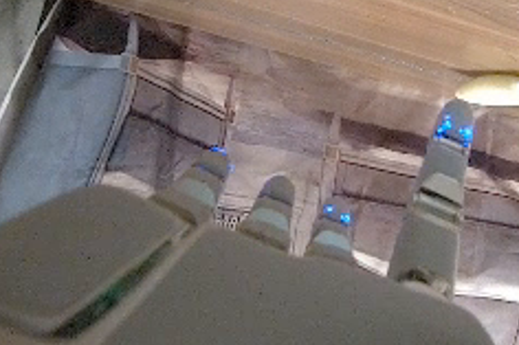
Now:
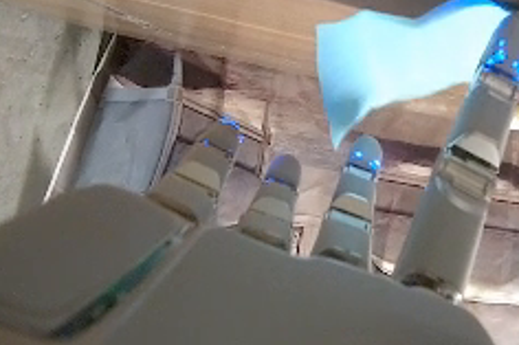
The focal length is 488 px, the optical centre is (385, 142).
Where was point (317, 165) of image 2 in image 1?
[283, 147]
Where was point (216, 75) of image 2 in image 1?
[176, 46]
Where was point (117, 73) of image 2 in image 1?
[63, 35]
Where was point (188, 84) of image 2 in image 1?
[144, 54]
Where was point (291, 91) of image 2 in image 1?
[258, 66]
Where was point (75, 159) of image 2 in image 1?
[11, 128]
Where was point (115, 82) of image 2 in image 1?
[61, 44]
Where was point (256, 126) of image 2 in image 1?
[218, 102]
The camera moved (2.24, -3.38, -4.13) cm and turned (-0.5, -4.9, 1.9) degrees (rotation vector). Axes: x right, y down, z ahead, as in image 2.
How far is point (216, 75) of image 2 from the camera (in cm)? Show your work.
In image 1: (176, 46)
Lens distortion: small, but non-square pixels can throw off triangulation
Depth by eye ~ 87.2 cm
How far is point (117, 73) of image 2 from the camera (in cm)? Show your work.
In image 1: (63, 35)
Lens distortion: small, but non-square pixels can throw off triangulation
Depth by eye ~ 82.3 cm
